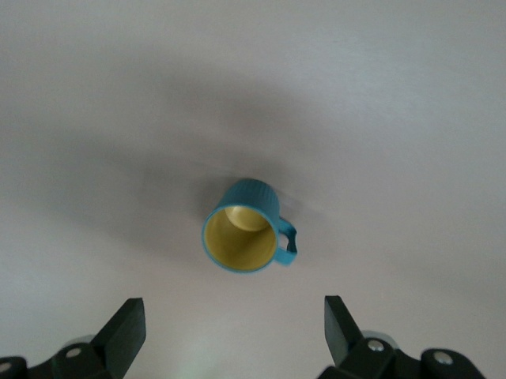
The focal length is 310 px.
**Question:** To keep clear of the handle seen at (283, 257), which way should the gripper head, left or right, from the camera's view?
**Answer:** left

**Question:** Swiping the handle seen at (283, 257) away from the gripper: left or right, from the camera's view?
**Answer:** right

